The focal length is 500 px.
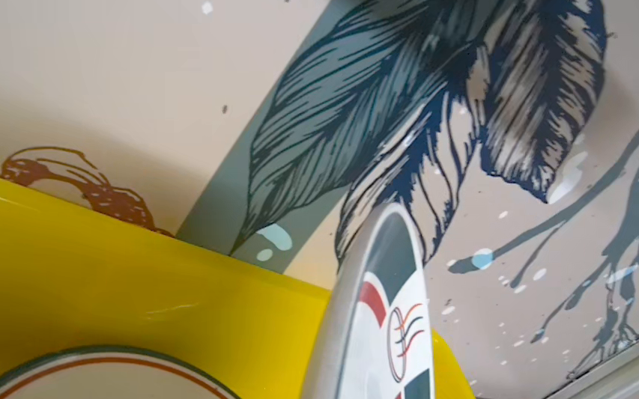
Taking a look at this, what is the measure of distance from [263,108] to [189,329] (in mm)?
119

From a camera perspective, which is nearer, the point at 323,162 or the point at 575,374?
the point at 323,162

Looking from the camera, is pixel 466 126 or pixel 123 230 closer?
pixel 123 230

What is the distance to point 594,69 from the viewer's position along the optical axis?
0.323m

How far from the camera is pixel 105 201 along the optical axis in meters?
0.243

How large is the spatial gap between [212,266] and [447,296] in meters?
0.255

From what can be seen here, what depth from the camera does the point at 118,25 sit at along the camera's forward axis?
0.198 m

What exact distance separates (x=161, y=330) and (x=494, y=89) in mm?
223

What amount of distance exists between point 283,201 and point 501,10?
5.53 inches

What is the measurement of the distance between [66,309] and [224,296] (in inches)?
3.11

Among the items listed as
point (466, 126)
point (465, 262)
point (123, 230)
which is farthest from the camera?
point (465, 262)

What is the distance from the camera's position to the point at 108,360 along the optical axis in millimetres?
244

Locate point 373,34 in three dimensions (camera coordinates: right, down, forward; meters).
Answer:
(0.023, -0.069, 0.248)

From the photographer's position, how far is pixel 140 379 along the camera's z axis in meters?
0.253

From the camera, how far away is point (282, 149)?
269 millimetres

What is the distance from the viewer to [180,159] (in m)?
0.247

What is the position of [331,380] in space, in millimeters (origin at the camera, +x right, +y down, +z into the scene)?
(2, 31, 88)

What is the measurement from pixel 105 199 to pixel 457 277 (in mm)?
292

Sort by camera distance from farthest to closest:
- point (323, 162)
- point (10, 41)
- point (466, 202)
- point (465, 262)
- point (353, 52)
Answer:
1. point (465, 262)
2. point (466, 202)
3. point (323, 162)
4. point (353, 52)
5. point (10, 41)

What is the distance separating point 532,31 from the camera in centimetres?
28.6

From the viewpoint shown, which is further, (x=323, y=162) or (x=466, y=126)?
(x=466, y=126)

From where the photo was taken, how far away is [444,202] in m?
0.353

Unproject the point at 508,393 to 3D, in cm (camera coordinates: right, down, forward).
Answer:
(24.3, 23.8, 65.8)
